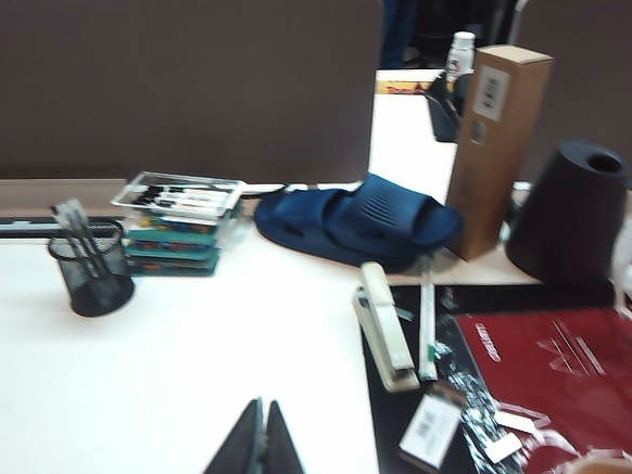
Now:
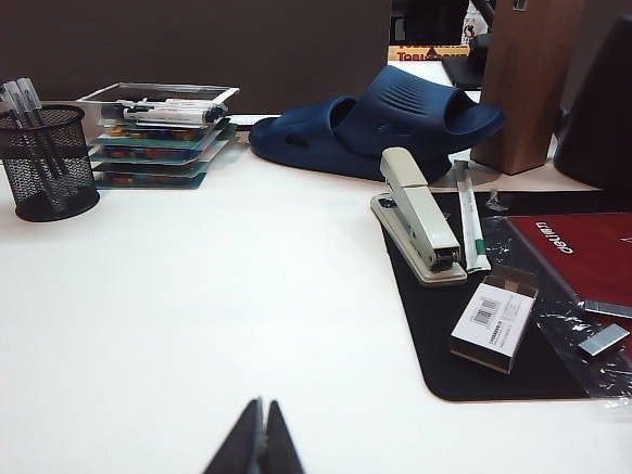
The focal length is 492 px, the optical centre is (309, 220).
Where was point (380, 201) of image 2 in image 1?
[360, 300]
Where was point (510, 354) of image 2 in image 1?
[437, 464]
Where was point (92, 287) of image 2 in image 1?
[144, 389]
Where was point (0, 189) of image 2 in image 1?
[53, 275]
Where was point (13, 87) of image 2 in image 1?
[65, 209]
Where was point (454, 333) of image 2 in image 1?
[401, 444]
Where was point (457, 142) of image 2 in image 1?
[422, 248]
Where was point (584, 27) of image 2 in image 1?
[538, 125]
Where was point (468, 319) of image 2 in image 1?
[412, 431]
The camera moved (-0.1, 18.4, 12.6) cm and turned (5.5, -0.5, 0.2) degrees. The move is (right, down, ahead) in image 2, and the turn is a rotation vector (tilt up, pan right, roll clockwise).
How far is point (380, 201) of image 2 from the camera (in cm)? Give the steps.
In image 1: (360, 300)
Lens distortion: small
Without the rotation = (360, 300) rotated by (-5.5, 0.5, -0.2) degrees = (366, 349)
Shift in y = 349 - 201 = 148 px
Pixels from centre = 349 - 220 = 129 px
Depth = (focal length * move down - pixels from centre * move ahead) / shift = (492 * 18.4 - 129 * 12.6) / 148 = (9052.8 - 1625.4) / 148 = 7427.4 / 148 = 50.2 cm
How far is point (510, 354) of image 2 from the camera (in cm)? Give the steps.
In image 1: (437, 464)
Lens distortion: small
Without the rotation = (437, 464) rotated by (-5.5, 0.5, -0.2) degrees = (450, 526)
Shift in y = 526 - 354 = 172 px
Pixels from centre = 526 - 220 = 306 px
Depth = (focal length * move down - pixels from centre * move ahead) / shift = (492 * 18.4 - 306 * 12.6) / 172 = (9052.8 - 3855.6) / 172 = 5197.2 / 172 = 30.2 cm
